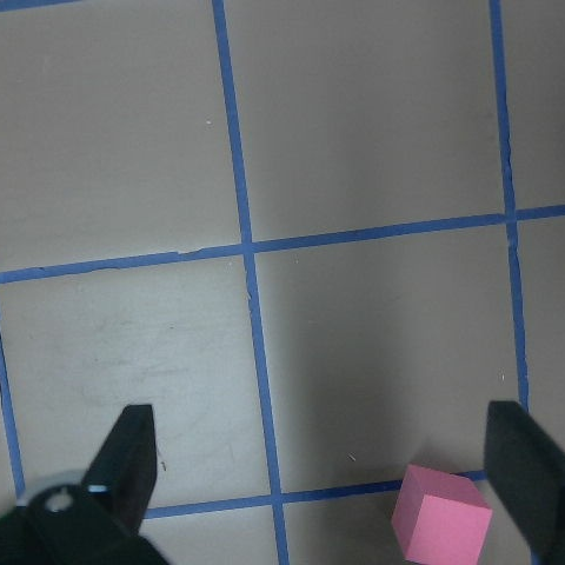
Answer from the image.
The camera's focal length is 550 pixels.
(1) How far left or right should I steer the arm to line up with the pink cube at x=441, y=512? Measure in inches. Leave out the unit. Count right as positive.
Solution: 5
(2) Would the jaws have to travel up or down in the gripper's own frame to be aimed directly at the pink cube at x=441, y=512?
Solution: down
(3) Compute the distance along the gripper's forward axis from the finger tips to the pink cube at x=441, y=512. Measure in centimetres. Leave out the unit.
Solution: 26
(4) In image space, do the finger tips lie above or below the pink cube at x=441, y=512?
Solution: above
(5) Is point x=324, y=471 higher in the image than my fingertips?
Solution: no
